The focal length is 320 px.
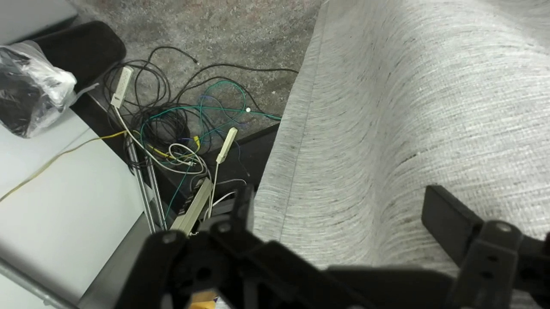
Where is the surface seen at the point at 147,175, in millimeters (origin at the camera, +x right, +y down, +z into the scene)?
(-807, 124, 1976)

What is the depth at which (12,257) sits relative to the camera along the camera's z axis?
128.1 centimetres

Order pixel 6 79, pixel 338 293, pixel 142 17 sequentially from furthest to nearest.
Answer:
pixel 142 17 > pixel 6 79 > pixel 338 293

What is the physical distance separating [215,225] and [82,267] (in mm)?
1746

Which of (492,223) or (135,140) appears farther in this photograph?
(135,140)

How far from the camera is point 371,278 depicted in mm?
92

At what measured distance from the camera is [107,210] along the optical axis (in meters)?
1.703

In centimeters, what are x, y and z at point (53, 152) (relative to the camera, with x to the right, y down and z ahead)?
(-109.0, -1.6, 153.9)

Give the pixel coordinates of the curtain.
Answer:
[326, 141]

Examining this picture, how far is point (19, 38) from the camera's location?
1.250 m

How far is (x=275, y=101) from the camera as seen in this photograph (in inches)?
61.57

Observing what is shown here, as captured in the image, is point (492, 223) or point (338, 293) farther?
point (492, 223)

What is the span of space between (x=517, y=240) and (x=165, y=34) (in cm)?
163.0

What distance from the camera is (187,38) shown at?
148.1 cm

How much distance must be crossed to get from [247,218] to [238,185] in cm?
183.6

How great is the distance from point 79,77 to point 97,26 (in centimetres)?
36.8

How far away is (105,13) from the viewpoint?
1.512 meters

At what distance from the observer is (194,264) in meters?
0.111
